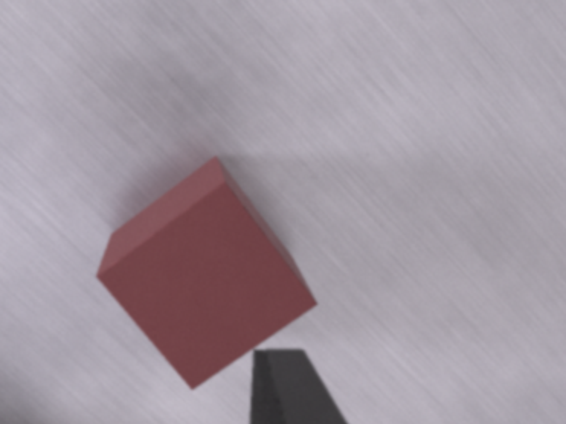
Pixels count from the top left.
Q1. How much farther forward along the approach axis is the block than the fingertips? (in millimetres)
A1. 81

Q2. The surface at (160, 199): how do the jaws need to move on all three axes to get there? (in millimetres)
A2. right: 3, up: 8, forward: 121

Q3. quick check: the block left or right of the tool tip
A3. right

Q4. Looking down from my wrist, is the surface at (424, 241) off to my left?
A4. no

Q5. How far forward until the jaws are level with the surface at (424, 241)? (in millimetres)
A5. 127

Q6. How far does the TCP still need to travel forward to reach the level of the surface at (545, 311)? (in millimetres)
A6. 128

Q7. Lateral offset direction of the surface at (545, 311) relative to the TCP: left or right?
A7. right

